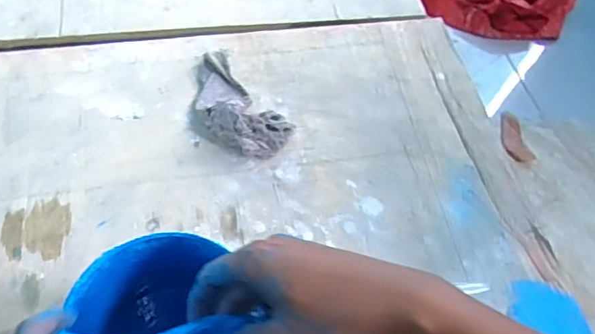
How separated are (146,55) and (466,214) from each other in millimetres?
510

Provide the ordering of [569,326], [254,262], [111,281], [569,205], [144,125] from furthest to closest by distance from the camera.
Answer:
[569,205] > [144,125] > [569,326] > [111,281] > [254,262]

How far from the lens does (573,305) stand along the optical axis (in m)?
0.674

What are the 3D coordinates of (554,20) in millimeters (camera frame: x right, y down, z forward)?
(463, -270, 1046)

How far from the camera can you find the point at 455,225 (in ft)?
2.376

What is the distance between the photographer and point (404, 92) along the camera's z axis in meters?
0.820

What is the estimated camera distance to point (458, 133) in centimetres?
79.1

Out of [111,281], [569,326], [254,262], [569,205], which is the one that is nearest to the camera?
[254,262]

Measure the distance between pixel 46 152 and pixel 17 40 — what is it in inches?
8.12

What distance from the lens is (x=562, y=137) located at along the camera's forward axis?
936 millimetres

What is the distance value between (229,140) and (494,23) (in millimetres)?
582

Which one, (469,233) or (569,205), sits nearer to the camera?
(469,233)

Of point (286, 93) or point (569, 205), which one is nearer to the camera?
point (286, 93)

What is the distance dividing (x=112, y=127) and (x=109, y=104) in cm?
4.1

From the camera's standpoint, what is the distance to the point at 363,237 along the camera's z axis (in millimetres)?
697

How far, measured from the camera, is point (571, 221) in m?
0.859

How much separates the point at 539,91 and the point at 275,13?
0.485 metres

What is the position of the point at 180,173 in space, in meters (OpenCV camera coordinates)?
(-0.160, 0.009, 0.700)

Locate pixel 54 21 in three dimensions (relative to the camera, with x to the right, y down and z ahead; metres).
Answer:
(-0.380, -0.229, 0.773)

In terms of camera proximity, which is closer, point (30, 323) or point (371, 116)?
point (30, 323)

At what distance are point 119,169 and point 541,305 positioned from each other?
0.549m

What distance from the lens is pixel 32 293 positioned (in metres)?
0.593

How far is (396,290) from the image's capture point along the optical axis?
0.298m
